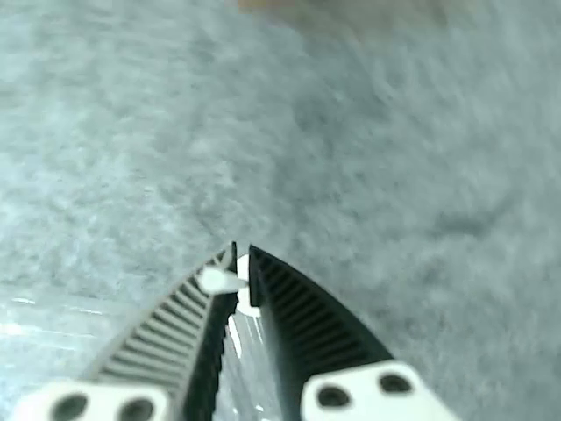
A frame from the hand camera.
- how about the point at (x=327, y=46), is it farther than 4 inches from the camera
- Yes
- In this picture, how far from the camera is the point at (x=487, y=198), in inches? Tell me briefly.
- About 7.7 inches.
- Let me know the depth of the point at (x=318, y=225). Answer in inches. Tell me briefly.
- Roughly 7.8 inches.
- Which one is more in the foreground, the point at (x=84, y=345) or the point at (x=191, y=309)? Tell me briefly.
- The point at (x=191, y=309) is closer.
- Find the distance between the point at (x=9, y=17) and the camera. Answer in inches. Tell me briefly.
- 7.4 inches, roughly.
